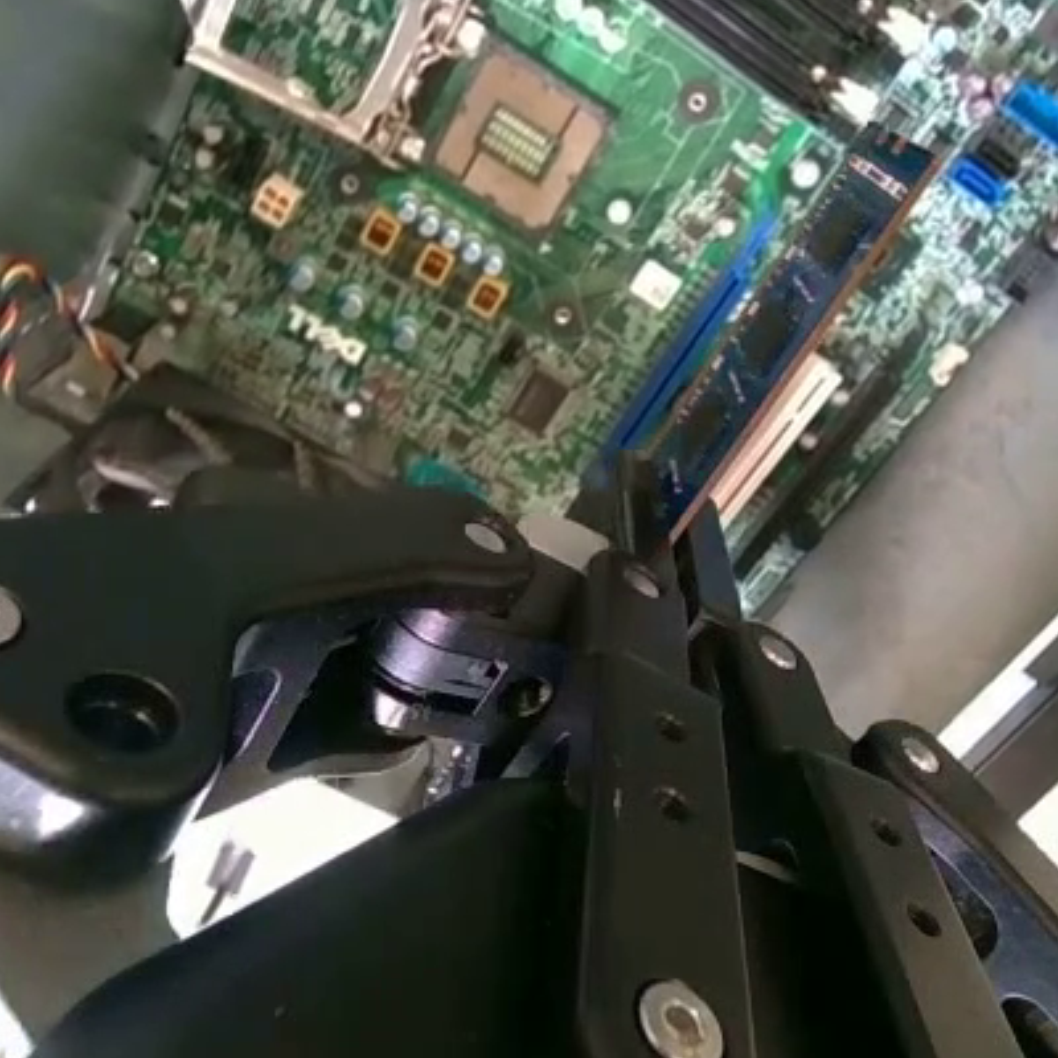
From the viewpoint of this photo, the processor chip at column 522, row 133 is 31 centimeters away.
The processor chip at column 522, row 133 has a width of 4 centimeters.
